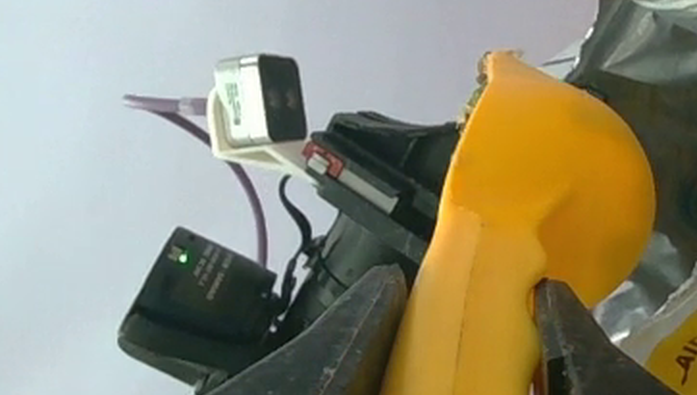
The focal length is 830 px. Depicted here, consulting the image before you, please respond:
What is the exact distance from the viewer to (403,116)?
0.841 m

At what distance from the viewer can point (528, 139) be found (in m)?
0.173

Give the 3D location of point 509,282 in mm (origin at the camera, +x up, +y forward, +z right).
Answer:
(-14, 132, 26)

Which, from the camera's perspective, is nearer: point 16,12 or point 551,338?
point 551,338

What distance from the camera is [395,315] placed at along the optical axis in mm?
129

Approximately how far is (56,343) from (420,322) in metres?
0.860

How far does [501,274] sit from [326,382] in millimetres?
49

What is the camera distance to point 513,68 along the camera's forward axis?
19.7 cm

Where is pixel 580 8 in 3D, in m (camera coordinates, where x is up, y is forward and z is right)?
(0.190, 0.803, 0.234)

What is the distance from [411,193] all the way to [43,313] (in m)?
0.655

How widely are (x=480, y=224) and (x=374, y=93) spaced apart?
70.0 centimetres

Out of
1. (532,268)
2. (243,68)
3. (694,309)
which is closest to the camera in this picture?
(532,268)

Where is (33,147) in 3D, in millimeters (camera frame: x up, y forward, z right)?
(51, 910, -312)

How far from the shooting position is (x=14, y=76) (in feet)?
2.983

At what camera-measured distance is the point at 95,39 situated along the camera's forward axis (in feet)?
2.929

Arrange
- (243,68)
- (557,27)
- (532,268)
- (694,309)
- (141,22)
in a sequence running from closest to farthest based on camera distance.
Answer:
(532,268), (694,309), (243,68), (557,27), (141,22)

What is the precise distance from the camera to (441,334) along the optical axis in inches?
4.65

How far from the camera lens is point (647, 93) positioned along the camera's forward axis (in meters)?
0.382

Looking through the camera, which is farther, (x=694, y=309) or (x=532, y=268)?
(x=694, y=309)

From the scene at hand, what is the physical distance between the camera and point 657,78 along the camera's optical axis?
1.146ft

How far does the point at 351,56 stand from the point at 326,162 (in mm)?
493

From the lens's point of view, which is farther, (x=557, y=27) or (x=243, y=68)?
(x=557, y=27)

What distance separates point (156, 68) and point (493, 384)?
81.8cm
